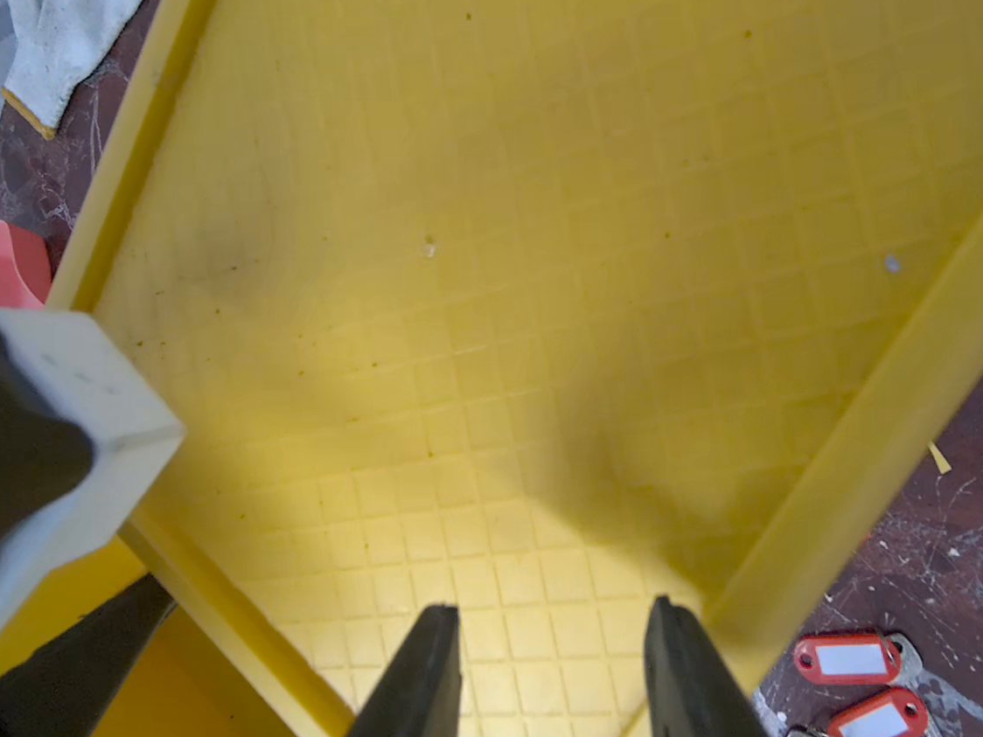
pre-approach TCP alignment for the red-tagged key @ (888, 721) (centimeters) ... right 16.6 and down 21.9
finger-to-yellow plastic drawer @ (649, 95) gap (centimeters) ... 8.7
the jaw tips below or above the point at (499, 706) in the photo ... above
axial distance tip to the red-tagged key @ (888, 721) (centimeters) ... 11.1
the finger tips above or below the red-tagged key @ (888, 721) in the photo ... above
